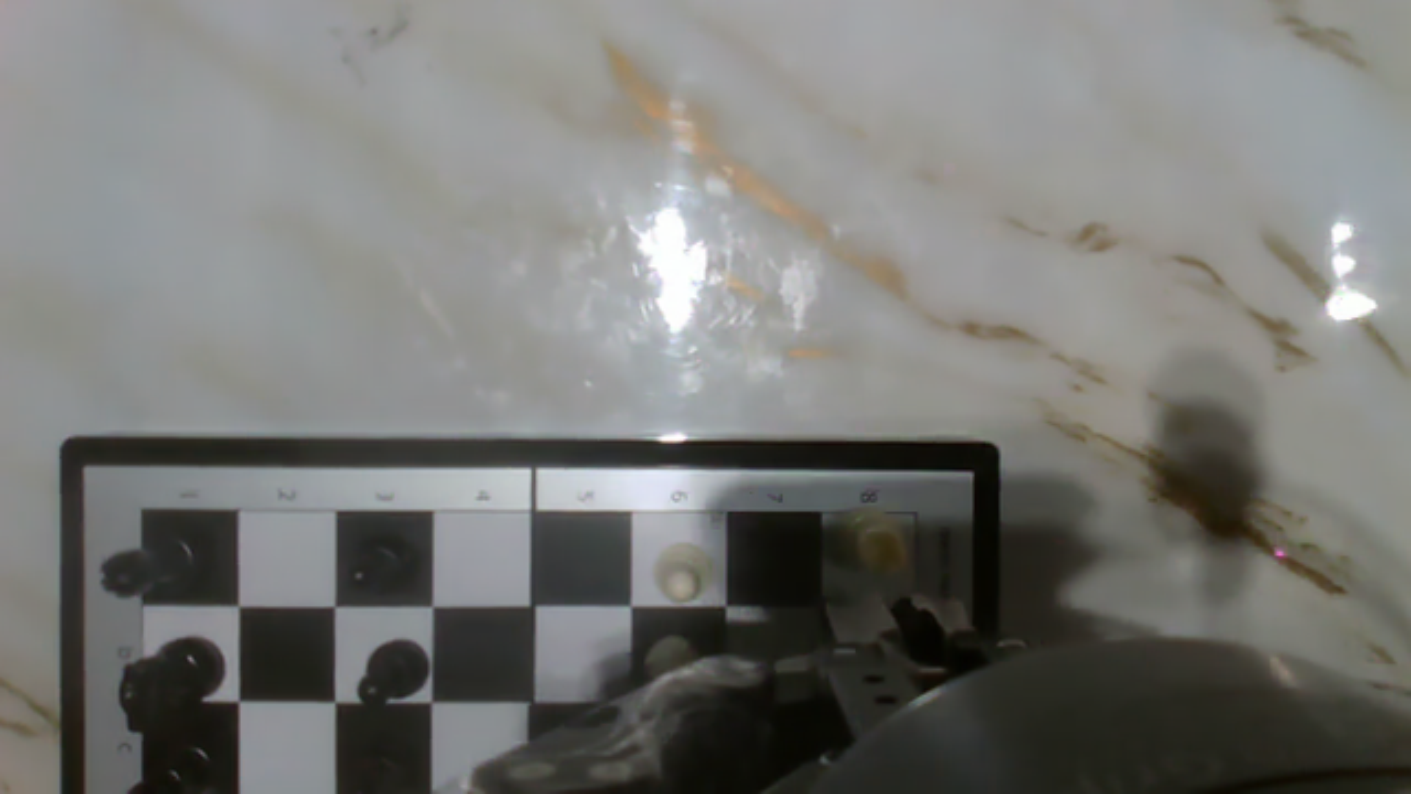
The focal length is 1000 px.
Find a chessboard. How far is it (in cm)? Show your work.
Position in the image: (360, 605)
Edges: (65, 616), (995, 616)
Apparent span = 995 - 65 = 930 px
Actual span ≈ 21.8 cm
Depth = focal length · actual span / apparent span = 1000 · 21.8 / 930 = 23.4 cm
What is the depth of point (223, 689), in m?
0.23
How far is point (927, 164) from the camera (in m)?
0.25
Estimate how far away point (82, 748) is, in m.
0.23
